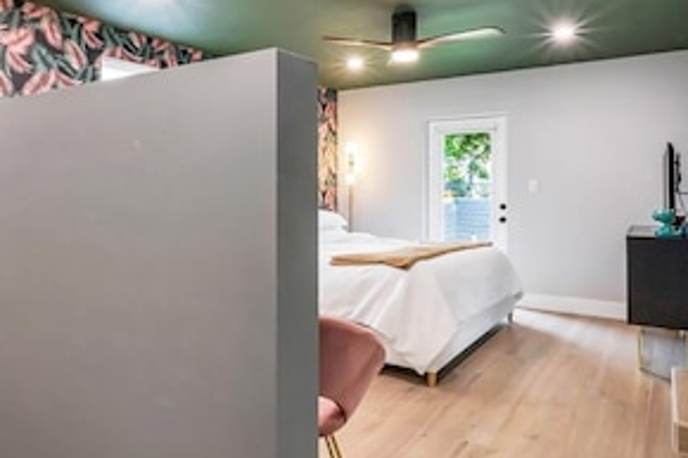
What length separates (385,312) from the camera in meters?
3.71

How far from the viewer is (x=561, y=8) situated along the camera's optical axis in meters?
3.78

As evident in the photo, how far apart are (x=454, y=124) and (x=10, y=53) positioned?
4615mm

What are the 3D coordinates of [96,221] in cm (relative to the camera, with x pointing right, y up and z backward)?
(-78, 3, -166)

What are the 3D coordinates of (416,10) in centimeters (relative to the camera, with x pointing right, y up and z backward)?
(49, 155, -371)

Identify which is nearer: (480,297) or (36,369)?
(36,369)

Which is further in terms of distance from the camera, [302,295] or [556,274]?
[556,274]

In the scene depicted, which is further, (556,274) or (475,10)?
(556,274)

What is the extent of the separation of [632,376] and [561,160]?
8.13ft

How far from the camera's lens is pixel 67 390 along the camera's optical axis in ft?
5.89

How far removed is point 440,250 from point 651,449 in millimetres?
1792

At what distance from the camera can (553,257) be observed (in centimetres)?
592

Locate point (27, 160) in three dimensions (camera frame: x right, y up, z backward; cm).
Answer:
(-114, 26, -184)

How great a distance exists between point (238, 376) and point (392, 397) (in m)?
2.29

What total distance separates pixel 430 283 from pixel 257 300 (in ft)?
8.07

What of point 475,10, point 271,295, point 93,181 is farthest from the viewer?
point 475,10

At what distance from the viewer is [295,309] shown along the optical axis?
55.0 inches

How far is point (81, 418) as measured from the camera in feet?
5.78

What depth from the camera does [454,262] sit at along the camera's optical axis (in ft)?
13.3

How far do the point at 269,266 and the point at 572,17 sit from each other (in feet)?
12.0

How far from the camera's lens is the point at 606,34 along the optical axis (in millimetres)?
4519

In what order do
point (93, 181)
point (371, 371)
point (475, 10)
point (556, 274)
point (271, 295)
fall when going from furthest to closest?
point (556, 274) → point (475, 10) → point (371, 371) → point (93, 181) → point (271, 295)

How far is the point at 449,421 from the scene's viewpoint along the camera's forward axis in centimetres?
324
